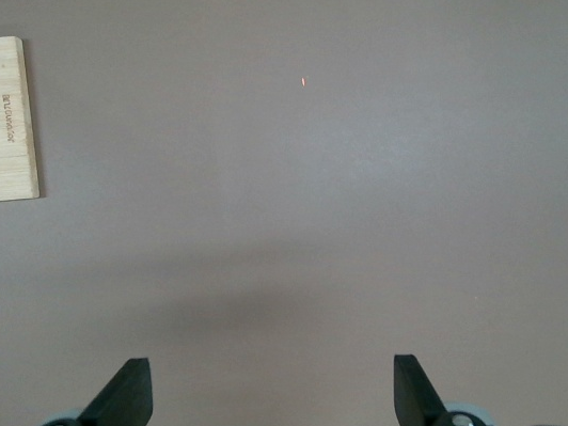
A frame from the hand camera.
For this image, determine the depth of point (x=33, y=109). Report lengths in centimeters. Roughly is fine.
64 cm
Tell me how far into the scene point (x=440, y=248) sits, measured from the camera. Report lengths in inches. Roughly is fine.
24 in
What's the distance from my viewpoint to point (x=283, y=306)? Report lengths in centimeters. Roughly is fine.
64 cm
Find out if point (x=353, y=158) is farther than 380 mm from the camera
yes
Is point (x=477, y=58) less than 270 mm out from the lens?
no
